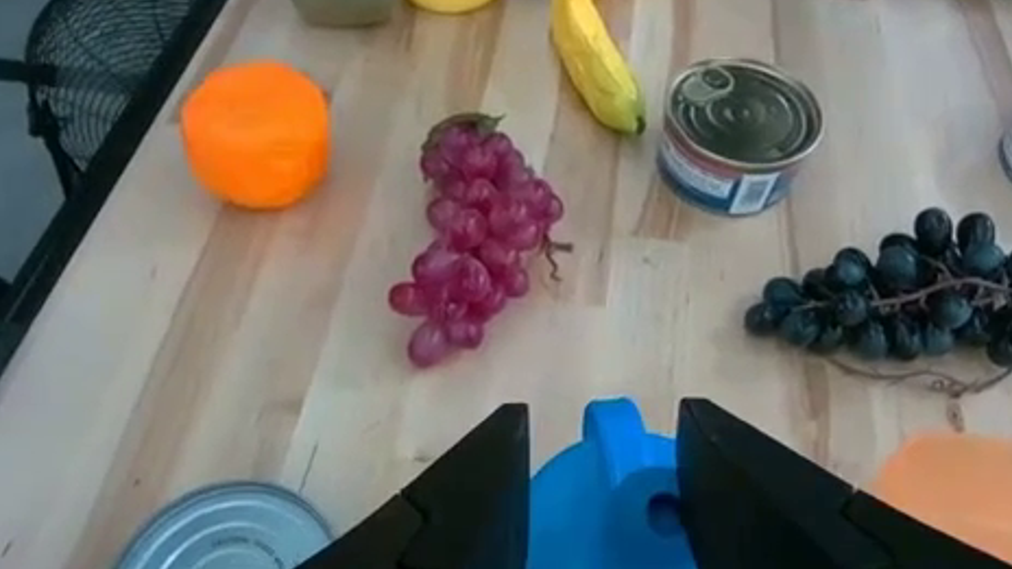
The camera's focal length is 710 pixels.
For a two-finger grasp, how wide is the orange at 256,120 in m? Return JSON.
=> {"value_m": 0.068}
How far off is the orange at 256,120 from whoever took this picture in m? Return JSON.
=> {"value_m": 0.344}
